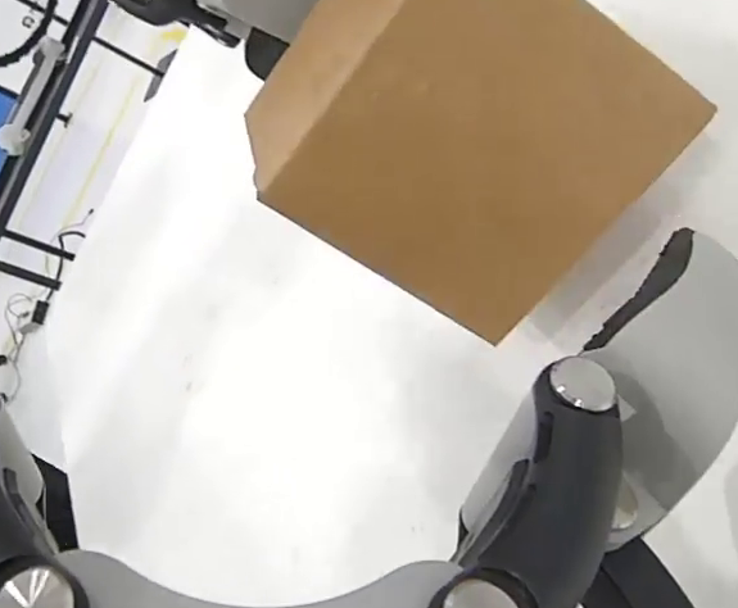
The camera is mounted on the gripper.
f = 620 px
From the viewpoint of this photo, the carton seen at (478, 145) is 14.8 centimetres away.
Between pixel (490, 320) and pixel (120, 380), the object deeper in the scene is pixel (120, 380).
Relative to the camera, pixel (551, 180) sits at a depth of 15.5 centimetres.
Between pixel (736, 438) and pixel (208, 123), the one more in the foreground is pixel (736, 438).
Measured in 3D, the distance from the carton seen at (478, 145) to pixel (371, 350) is 14.4 centimetres.
